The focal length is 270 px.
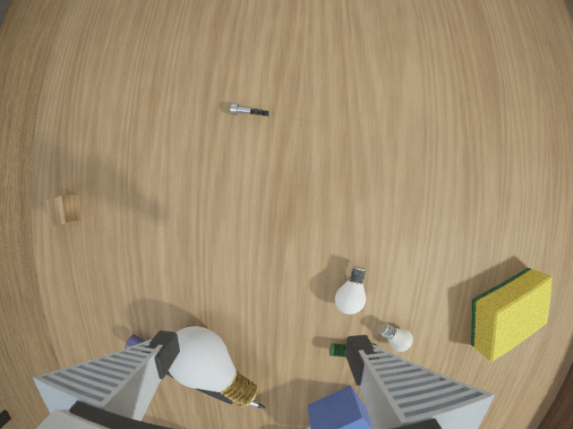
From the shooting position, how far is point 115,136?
0.199 m

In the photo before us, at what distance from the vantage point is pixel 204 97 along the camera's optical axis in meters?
0.199

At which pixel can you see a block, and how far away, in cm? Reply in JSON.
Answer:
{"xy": [339, 411], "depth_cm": 19.8}

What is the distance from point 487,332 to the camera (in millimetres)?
196

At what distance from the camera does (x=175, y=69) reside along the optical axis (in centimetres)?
19.5

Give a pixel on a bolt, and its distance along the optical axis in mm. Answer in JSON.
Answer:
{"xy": [247, 111], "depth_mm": 194}

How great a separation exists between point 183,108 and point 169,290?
0.153 meters

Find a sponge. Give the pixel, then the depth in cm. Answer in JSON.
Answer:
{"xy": [510, 313], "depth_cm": 18.3}

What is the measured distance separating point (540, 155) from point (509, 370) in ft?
0.929

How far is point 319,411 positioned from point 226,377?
4.06 inches

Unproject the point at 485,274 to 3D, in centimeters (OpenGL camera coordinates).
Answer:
(20.3, -6.2, -22.0)

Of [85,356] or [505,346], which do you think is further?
[85,356]

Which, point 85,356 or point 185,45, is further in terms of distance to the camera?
point 85,356

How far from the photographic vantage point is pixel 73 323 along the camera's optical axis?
8.42 inches

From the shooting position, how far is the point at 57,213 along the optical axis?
0.179m

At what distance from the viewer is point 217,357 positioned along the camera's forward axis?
178mm

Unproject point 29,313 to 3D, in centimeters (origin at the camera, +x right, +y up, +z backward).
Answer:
(-140.1, -54.0, -94.0)

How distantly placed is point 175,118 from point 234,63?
67mm

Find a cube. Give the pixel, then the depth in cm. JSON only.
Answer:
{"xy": [64, 210], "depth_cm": 18.0}

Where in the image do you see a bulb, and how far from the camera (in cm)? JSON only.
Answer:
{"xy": [352, 292], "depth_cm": 19.5}

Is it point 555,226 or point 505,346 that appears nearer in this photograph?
point 505,346

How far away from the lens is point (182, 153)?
203 mm
